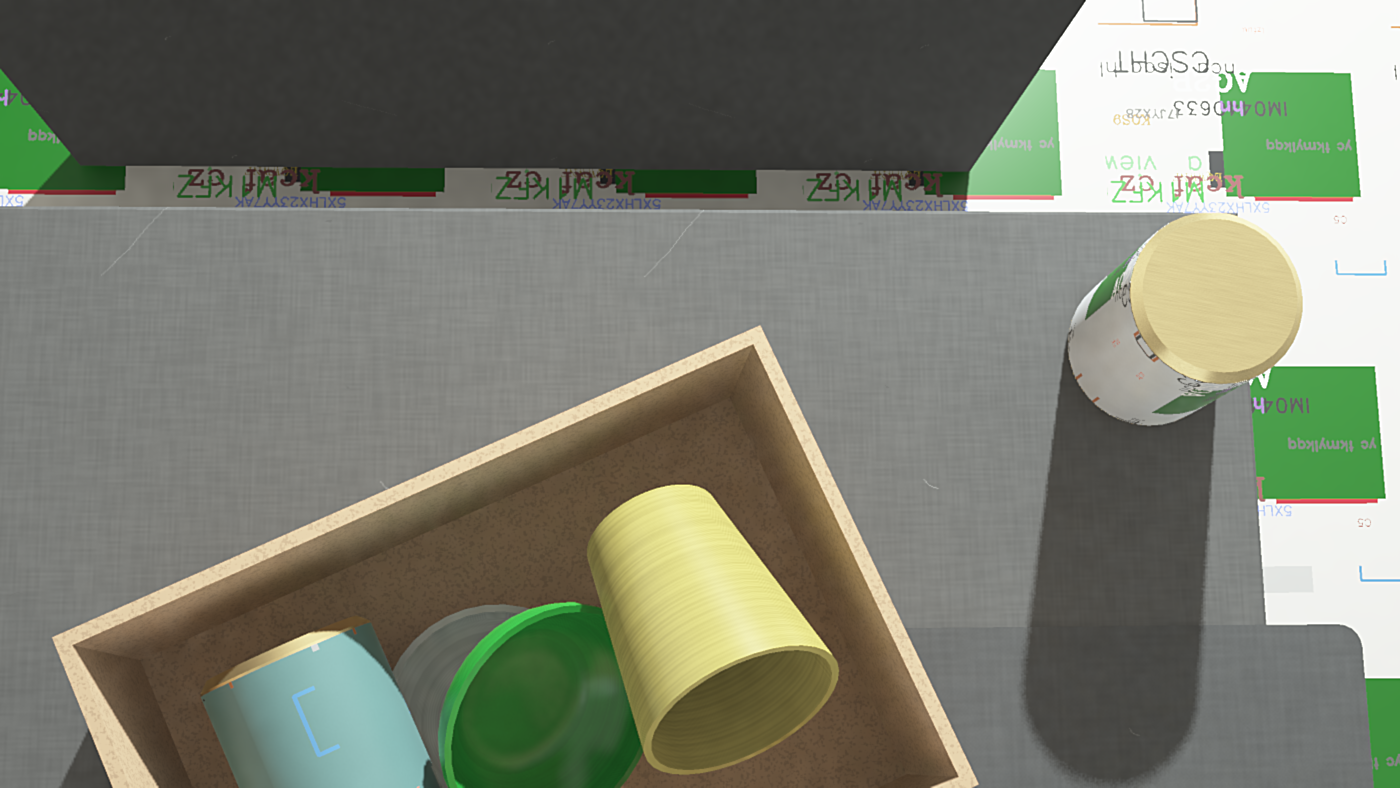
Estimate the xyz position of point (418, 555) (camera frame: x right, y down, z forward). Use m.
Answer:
(-0.127, 0.073, 0.855)

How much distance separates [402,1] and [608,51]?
0.157 meters

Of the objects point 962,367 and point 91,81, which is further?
point 91,81

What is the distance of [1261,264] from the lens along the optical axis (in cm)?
79.6

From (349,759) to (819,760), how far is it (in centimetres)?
21.9

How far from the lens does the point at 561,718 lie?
81.5 centimetres

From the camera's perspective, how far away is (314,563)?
31.42 inches

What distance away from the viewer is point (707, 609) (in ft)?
2.355

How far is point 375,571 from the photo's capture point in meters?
0.852

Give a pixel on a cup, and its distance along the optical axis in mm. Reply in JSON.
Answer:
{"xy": [700, 627], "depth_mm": 713}

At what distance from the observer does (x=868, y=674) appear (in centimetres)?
83.6

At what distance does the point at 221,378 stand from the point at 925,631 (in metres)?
0.342

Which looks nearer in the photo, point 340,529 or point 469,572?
point 340,529

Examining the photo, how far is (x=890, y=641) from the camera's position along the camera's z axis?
0.753 meters

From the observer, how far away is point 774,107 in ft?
4.646

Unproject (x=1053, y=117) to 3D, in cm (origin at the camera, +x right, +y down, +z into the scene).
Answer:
(29.7, -23.2, 159.4)

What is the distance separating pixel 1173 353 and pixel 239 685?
402 millimetres

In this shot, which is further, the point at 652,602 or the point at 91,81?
the point at 91,81
